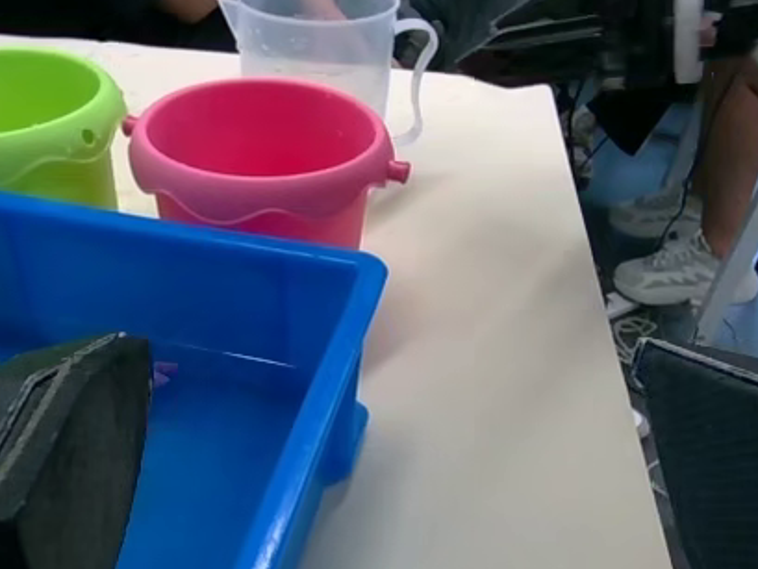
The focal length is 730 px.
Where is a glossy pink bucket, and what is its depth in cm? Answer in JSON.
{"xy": [264, 156], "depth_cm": 37.8}
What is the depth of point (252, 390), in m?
0.31
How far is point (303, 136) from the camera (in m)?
0.37
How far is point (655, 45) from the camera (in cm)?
33.3
